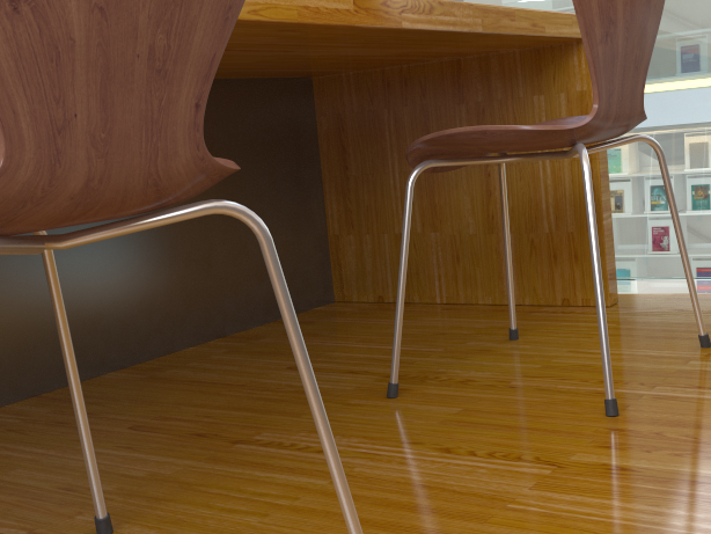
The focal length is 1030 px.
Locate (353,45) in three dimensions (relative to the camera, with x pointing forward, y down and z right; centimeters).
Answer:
(172, -37, 0)

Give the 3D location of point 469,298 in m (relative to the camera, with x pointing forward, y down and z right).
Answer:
(2.33, 0.07, 0.26)

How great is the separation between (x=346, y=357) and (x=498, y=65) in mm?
737

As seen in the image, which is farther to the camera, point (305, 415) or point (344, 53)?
point (344, 53)

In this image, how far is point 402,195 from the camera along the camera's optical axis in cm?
239

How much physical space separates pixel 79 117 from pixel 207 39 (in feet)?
0.45

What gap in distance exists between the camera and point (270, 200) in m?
2.37

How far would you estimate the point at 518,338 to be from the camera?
1.91 metres

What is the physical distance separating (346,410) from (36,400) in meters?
0.62

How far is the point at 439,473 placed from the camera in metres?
1.23

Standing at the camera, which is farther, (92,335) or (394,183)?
(394,183)

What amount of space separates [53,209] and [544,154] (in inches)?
39.6

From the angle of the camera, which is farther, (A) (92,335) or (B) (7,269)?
(A) (92,335)

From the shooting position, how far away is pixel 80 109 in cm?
71

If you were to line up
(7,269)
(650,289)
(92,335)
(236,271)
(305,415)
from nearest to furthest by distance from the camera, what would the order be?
(305,415), (7,269), (92,335), (236,271), (650,289)

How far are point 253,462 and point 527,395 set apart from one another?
1.42 ft

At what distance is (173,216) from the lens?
834 mm

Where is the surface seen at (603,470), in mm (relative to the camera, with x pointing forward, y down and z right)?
(1174, 233, 284)

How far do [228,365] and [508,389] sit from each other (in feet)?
2.00

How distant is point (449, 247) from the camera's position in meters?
2.34

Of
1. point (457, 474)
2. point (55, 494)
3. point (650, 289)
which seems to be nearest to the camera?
point (457, 474)

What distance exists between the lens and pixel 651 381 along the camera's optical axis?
1.53 m

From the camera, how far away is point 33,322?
1.86m
